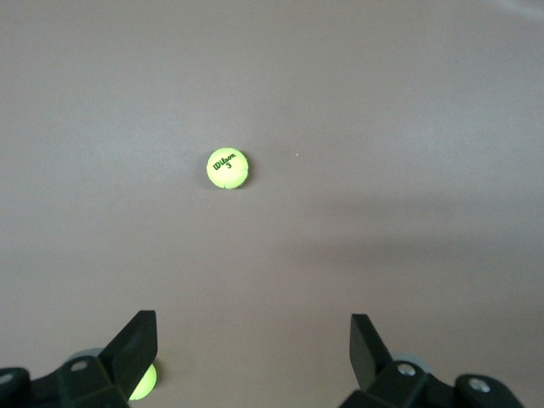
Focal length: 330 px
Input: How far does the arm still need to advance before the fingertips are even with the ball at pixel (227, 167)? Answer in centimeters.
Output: 37.5 centimetres
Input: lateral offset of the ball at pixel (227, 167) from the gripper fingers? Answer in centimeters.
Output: left: 6.6 centimetres
